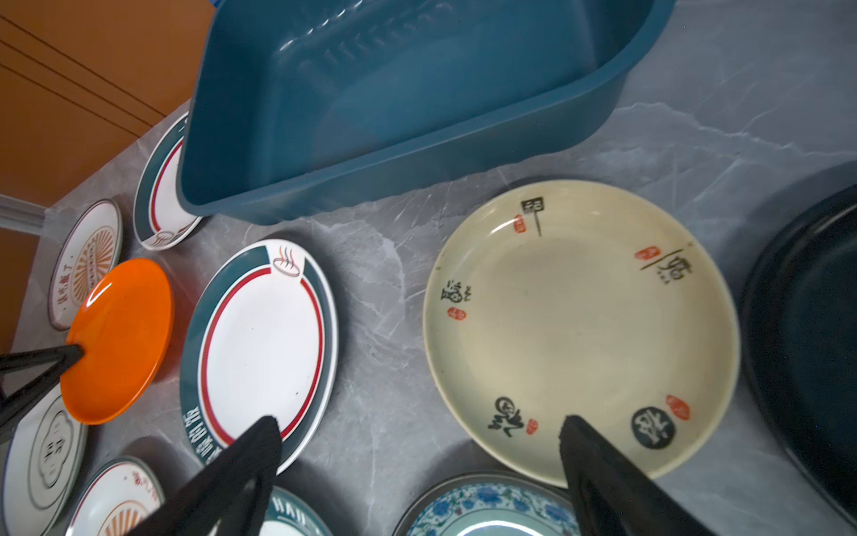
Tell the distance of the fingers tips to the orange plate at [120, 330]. about 40.9 cm
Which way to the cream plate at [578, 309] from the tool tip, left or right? right
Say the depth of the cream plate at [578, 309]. about 17.5 cm
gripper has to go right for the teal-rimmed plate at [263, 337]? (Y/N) N
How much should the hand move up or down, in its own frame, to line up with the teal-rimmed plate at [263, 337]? 9.2 cm down
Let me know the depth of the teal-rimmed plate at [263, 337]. about 26.9 cm
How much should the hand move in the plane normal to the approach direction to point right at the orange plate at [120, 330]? 32.8 cm left, 12.9 cm down
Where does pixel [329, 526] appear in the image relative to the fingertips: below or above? below
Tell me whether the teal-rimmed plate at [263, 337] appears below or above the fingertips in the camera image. above
